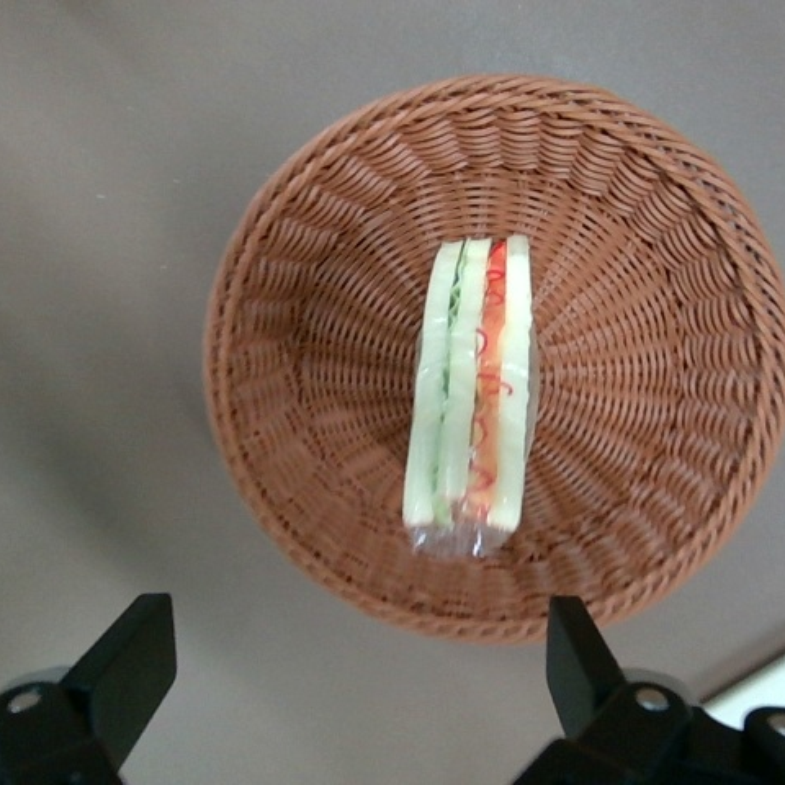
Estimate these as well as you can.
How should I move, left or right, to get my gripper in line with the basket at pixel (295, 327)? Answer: left
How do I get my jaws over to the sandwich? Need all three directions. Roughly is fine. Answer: right: 38 millimetres; up: 36 millimetres; forward: 120 millimetres
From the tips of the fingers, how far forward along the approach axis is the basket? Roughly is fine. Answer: roughly 215 millimetres
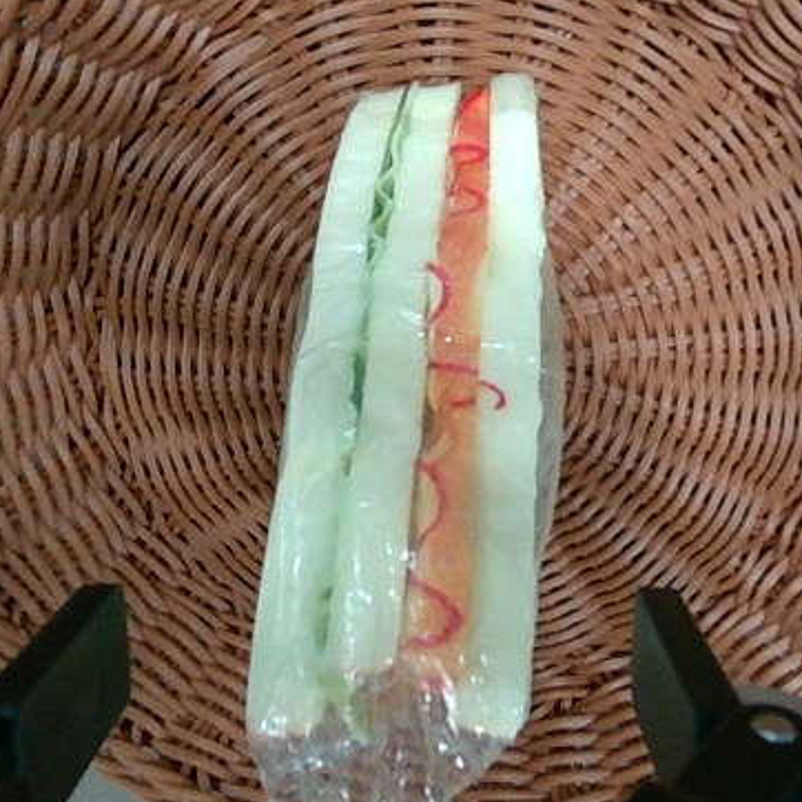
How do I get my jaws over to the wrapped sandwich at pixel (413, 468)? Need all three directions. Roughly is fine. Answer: right: 5 millimetres; up: 26 millimetres; back: 1 millimetre
